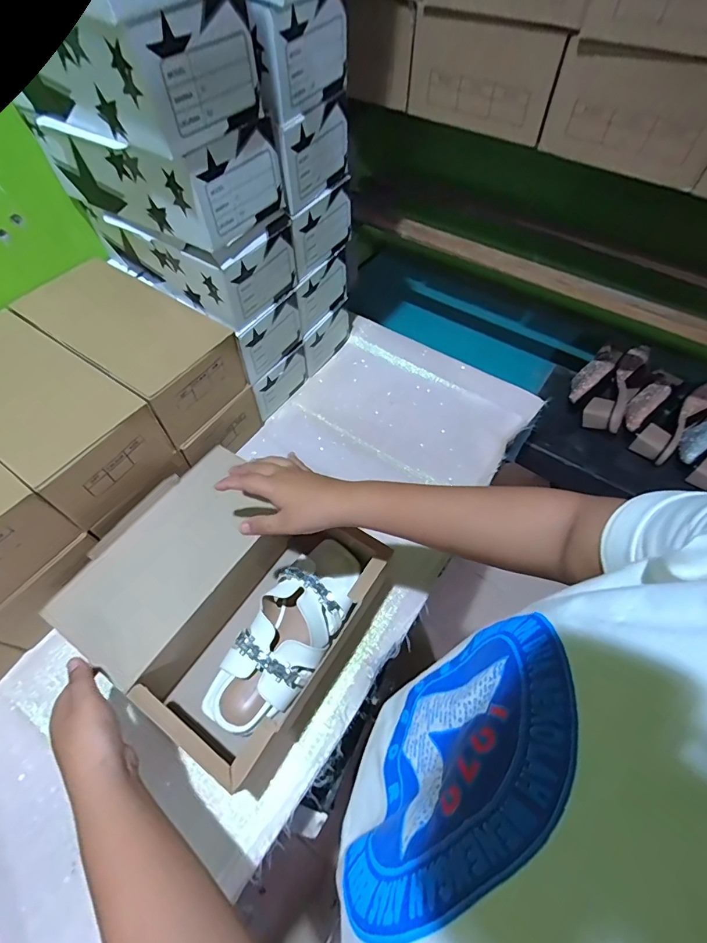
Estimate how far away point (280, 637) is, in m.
0.476
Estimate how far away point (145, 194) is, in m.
0.435
